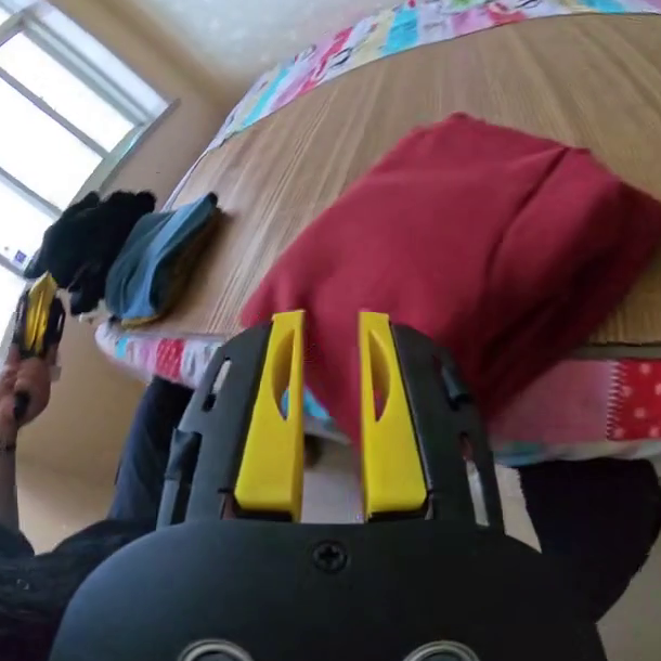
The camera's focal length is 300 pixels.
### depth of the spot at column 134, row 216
Approx. 641 millimeters.

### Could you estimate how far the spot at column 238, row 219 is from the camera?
Approx. 548 millimeters.

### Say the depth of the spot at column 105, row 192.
Approx. 1156 millimeters.

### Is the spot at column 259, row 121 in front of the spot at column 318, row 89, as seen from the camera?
No.

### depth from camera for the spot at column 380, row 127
Approx. 422 millimeters.

